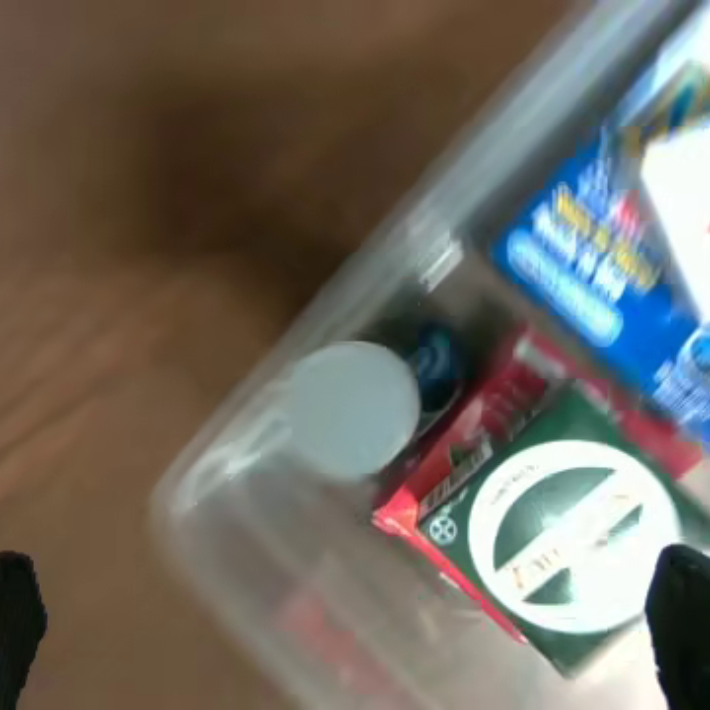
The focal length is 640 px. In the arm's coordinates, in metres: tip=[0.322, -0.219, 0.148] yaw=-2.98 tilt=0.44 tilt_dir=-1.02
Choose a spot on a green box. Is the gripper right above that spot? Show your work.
Green box: pixel (570, 533)
Going straight down, the gripper lands at: (363, 493)
Error right in the image ≈ 0.054 m
Error up in the image ≈ -0.020 m
Image right, in the arm's axes = (cos(yaw), sin(yaw)) = (cos(-2.98), sin(-2.98)) = (-0.987, -0.161)
Image up, in the arm's axes = (-sin(yaw), cos(yaw)) = (0.161, -0.987)
Move = error right × image right + error up × image up = 0.054 × (-0.987, -0.161) + (-0.020) × (0.161, -0.987) = (-0.057, 0.011) m
Target = tip + move = (0.322, -0.219) + (-0.057, 0.011) = (0.265, -0.208) m
Length of the move = √((-0.057)² + 0.011²) = 0.058 m
Lined up (within 0.02 m)? 0.058 ≥ 0.02, so no
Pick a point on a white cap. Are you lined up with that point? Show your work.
White cap: pixel (352, 407)
Going straight down, the gripper lands at: (363, 493)
Error right in the image ≈ -0.003 m
Error up in the image ≈ 0.020 m
Image right, in the arm's axes = (cos(yaw), sin(yaw)) = (cos(-2.98), sin(-2.98)) = (-0.987, -0.161)
Image up, in the arm's axes = (-sin(yaw), cos(yaw)) = (0.161, -0.987)
Move = error right × image right + error up × image up = -0.003 × (-0.987, -0.161) + 0.020 × (0.161, -0.987) = (0.006, -0.019) m
Target = tip + move = (0.322, -0.219) + (0.006, -0.019) = (0.328, -0.238) m
Length of the move = √(0.006² + (-0.019)²) = 0.01992 m
Lined up (within 0.02 m)? 0.01992 < 0.02, so yes
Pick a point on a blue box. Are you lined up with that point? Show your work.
Blue box: pixel (639, 316)
Going straight down, the gripper lands at: (363, 493)
Error right in the image ≈ 0.080 m
Error up in the image ≈ 0.043 m
Image right, in the arm's axes = (cos(yaw), sin(yaw)) = (cos(-2.98), sin(-2.98)) = (-0.987, -0.161)
Image up, in the arm's axes = (-sin(yaw), cos(yaw)) = (0.161, -0.987)
Move = error right × image right + error up × image up = 0.080 × (-0.987, -0.161) + 0.043 × (0.161, -0.987) = (-0.072, -0.055) m
Target = tip + move = (0.322, -0.219) + (-0.072, -0.055) = (0.250, -0.274) m
Length of the move = √((-0.072)² + (-0.055)²) = 0.091 m
Lined up (within 0.02 m)? 0.091 ≥ 0.02, so no
